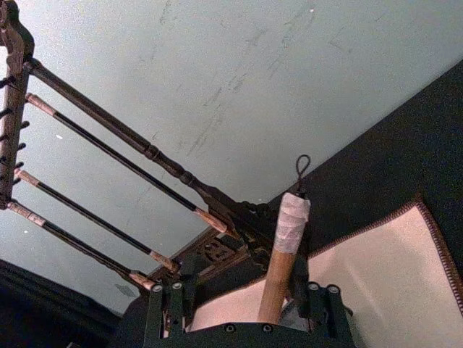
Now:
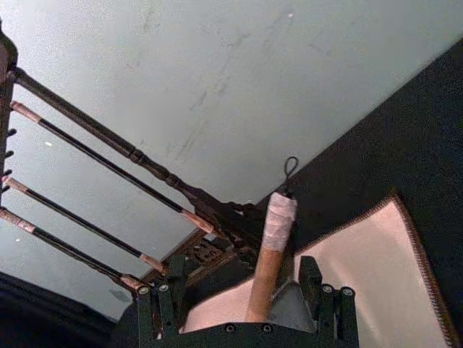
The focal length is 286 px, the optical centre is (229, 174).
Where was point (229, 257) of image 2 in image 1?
[241, 258]
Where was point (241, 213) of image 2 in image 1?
[255, 213]
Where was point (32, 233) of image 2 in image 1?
[42, 226]
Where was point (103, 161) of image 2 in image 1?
[116, 155]
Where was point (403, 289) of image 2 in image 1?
[427, 299]
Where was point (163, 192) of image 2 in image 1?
[177, 189]
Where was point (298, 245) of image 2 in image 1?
[312, 247]
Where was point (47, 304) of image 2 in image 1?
[54, 296]
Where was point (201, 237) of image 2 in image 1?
[213, 236]
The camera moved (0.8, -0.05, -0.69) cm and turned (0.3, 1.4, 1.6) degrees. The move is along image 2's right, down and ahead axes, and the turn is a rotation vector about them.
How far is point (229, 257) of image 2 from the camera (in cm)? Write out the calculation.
Match in image 1: (241, 258)
Lens distortion: small
Corrected for the turn = (241, 258) rotated by (-0.3, -1.4, -1.6) degrees = (236, 259)
Shift in x = 236 − 229 = 7 px, too small to triangulate
Depth ≈ 33.8 cm
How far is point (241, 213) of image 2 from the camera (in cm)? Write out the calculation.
Match in image 1: (255, 213)
Lens distortion: small
Corrected for the turn = (255, 213) rotated by (-0.3, -1.4, -1.6) degrees = (249, 214)
Shift in x = 249 − 241 = 8 px, too small to triangulate
Depth ≈ 31.8 cm
